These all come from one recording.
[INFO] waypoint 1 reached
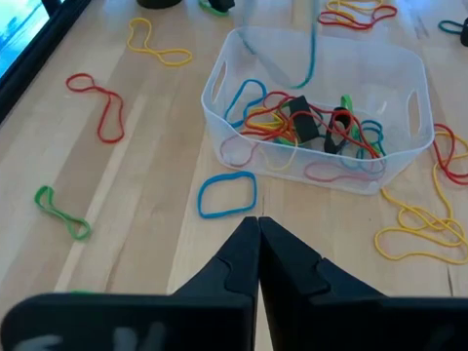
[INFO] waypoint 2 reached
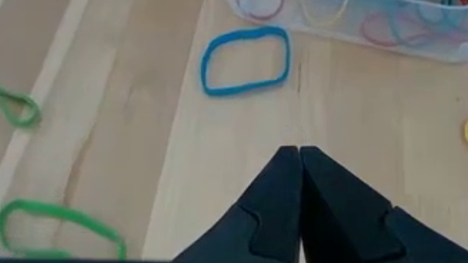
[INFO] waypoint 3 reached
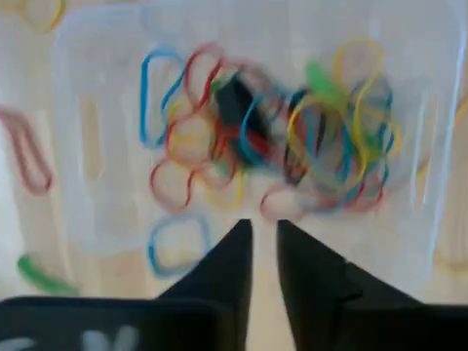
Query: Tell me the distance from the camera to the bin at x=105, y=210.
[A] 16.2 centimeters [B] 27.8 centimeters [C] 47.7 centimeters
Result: B
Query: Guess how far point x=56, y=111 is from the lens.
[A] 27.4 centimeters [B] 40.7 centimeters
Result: A
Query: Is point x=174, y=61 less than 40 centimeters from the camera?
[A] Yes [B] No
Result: A
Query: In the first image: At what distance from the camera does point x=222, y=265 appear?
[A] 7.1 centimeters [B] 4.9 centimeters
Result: A
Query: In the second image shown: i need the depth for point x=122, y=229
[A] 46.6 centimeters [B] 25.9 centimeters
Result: B
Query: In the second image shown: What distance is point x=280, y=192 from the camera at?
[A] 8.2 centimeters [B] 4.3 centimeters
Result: A
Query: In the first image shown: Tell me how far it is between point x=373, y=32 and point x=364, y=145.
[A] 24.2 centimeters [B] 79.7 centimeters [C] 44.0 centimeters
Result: A
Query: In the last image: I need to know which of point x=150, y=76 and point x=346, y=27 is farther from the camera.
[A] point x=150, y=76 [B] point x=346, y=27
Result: A
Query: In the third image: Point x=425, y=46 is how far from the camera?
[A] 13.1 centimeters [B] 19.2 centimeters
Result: B
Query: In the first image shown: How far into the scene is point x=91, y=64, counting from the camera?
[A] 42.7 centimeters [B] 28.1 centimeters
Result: A
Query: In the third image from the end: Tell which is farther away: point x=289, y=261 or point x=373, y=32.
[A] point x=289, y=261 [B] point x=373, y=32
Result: B
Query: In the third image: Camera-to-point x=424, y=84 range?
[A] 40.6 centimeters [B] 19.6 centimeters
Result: B
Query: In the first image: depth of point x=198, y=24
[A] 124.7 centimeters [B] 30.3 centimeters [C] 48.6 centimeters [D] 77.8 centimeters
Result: C
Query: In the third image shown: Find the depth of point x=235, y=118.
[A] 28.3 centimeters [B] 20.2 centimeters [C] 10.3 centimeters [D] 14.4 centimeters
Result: B
